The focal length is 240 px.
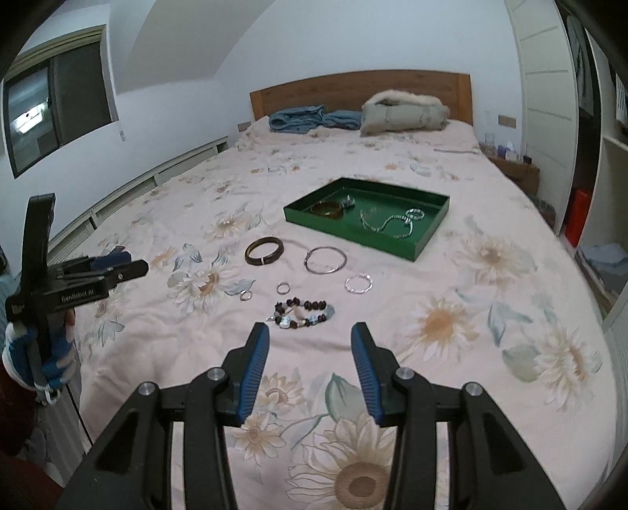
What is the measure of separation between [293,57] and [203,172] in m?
1.325

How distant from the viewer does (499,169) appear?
1123 mm

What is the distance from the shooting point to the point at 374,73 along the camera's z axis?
4.437ft

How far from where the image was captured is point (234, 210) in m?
0.639

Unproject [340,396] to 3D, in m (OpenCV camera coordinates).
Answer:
(0.030, 0.133, 0.216)

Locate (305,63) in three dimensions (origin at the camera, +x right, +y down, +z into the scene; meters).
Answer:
(-0.045, -1.671, 1.490)

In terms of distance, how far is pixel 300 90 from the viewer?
1.644 metres

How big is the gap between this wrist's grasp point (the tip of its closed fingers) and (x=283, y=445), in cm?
14.9

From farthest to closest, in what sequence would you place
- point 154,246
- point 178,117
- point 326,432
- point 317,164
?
point 178,117 > point 317,164 > point 154,246 > point 326,432

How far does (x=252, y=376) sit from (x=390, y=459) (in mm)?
172

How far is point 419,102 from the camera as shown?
1.111 m

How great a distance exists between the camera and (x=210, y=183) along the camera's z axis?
3.181 feet

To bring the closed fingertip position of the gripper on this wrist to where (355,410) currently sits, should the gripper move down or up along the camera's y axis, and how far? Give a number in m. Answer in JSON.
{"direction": "down", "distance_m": 0.105}

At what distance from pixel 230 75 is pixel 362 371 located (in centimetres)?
265.0

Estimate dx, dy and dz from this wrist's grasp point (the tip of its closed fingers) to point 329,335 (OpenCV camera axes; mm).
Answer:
(21, 49, 150)

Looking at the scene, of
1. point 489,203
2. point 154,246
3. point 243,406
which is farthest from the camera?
point 154,246

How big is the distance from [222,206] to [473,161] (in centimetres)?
98.9

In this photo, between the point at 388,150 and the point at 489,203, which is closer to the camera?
the point at 489,203

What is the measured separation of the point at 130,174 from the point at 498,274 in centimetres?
212.9

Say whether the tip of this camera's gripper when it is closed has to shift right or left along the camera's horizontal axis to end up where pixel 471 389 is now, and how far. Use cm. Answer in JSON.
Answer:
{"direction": "right", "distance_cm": 5.5}

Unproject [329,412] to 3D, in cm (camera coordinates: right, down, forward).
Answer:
(1.8, 14.5, 20.3)

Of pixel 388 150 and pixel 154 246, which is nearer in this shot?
pixel 154 246

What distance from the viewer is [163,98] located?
1.406 metres

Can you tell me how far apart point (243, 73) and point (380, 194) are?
2152 mm

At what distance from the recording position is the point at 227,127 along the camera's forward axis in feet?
7.083

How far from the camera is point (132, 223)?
80.0 cm
